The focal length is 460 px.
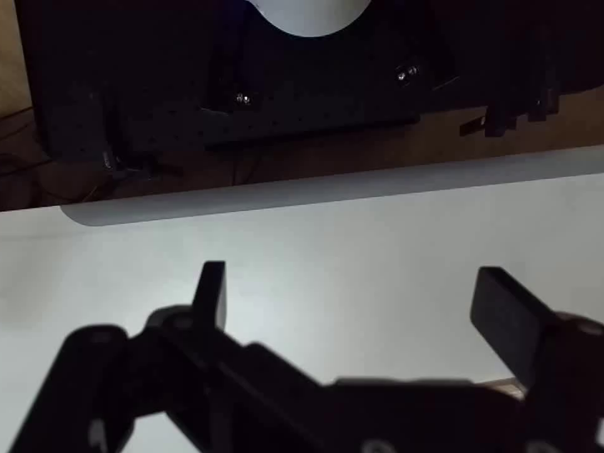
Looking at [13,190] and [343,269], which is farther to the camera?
[13,190]

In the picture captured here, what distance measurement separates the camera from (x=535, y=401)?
3.35 inches

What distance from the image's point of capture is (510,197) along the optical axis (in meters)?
0.622

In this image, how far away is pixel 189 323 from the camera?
0.370ft

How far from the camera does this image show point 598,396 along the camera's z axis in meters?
0.090

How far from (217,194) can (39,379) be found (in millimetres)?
386

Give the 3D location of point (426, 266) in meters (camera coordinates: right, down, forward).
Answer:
(0.165, 0.054, 0.631)

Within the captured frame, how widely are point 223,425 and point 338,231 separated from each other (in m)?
0.535

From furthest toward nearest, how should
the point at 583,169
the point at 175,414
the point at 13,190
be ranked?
1. the point at 13,190
2. the point at 583,169
3. the point at 175,414

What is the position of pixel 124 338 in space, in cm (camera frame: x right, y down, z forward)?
(-4.2, 2.7, 10.6)

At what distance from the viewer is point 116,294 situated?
0.641m

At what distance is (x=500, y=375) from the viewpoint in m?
0.649

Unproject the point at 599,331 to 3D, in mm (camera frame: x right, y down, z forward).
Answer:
(73, 26, 121)

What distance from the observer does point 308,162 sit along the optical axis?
4.414 ft

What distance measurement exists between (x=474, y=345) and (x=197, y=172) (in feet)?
2.860

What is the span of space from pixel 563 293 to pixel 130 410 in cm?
64.8

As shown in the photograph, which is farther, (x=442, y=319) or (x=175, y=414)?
(x=442, y=319)

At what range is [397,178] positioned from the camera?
623 mm

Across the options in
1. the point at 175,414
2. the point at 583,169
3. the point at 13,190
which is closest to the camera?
the point at 175,414

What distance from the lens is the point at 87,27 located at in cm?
63.1

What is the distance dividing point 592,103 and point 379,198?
1.083 m

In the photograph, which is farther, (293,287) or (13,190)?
(13,190)
